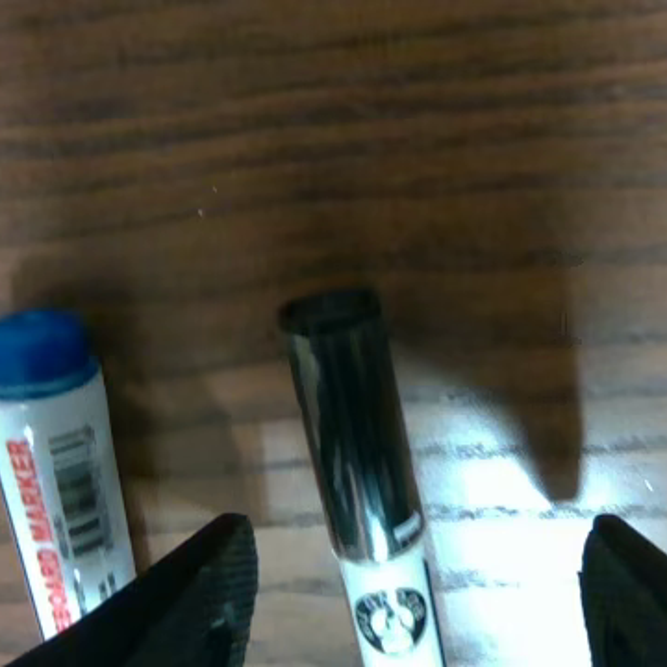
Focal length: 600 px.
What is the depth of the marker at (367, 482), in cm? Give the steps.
Real span ≈ 1.3 cm
Opposite edges: (321, 493), (411, 472)
Span in pixels = sqrt((411 - 321)^2 + (493 - 472)^2) = 92 px
Distance from the camera = focal length * real span / span in pixels = 600 * 1.3 / 92 = 8.5 cm
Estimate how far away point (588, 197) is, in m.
0.085
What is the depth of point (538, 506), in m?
0.104
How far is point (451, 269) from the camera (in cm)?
8.8
